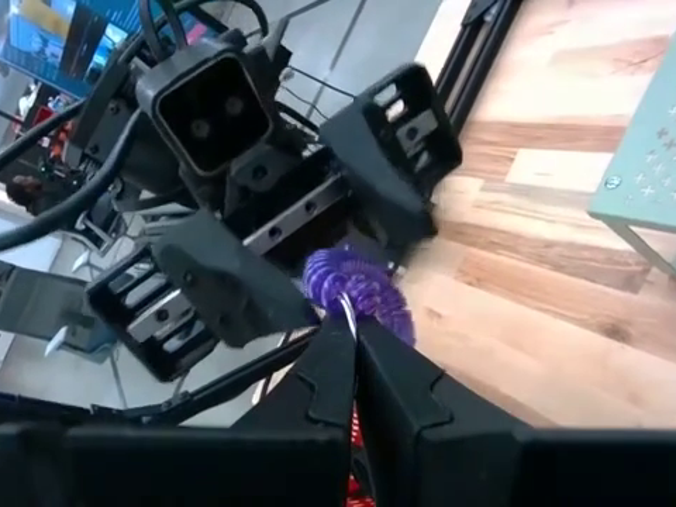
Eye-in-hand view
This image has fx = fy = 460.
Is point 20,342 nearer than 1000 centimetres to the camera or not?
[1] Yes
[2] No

1

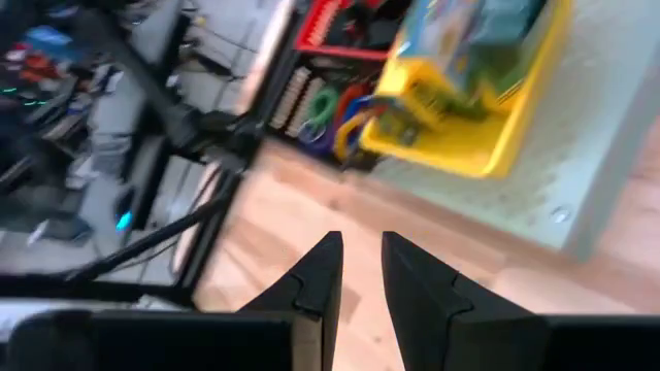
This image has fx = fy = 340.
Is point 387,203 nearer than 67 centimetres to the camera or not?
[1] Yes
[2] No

1

